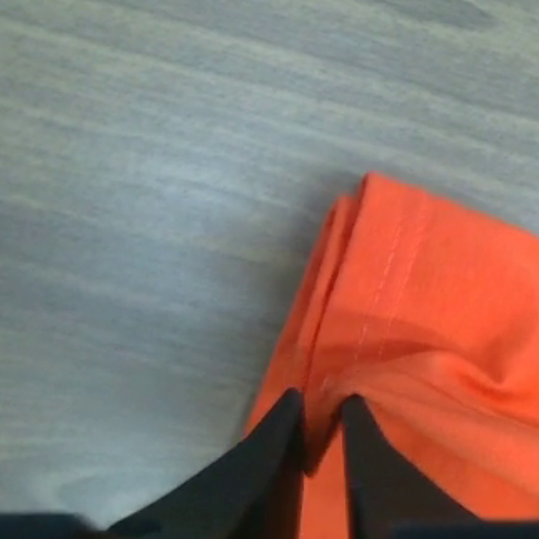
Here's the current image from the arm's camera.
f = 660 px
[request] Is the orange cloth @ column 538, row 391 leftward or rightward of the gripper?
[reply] right
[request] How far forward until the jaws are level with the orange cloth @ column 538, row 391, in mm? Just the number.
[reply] 27
